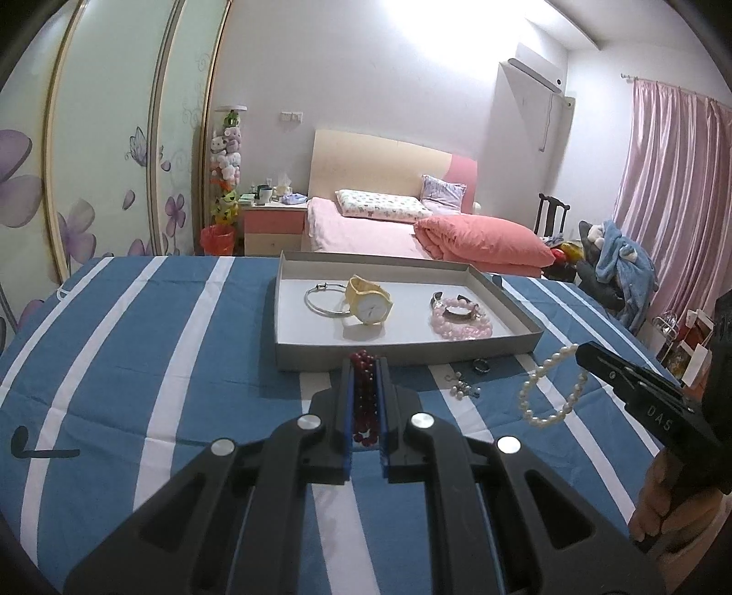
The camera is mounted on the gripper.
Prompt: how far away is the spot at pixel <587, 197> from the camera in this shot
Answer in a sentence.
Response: From the viewpoint of this photo, the spot at pixel <587, 197> is 1.95 meters away.

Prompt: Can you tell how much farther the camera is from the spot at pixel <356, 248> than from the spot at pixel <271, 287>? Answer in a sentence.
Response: The depth of the spot at pixel <356, 248> minus the depth of the spot at pixel <271, 287> comes out to 0.98 meters.

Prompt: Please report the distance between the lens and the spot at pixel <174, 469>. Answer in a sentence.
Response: From the lens, the spot at pixel <174, 469> is about 0.13 meters away.

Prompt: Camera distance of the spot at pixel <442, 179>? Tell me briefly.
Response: The spot at pixel <442, 179> sits 2.15 meters from the camera.

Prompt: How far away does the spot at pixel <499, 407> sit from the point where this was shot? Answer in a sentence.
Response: The spot at pixel <499, 407> lies at roughly 0.24 meters from the camera.

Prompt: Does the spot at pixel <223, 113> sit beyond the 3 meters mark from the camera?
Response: No

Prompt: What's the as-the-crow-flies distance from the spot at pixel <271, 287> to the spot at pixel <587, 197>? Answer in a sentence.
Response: The spot at pixel <271, 287> and the spot at pixel <587, 197> are 2.94 meters apart.

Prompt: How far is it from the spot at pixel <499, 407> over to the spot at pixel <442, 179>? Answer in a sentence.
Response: Measured in 3D, the distance from the spot at pixel <499, 407> to the spot at pixel <442, 179> is 2.27 meters.

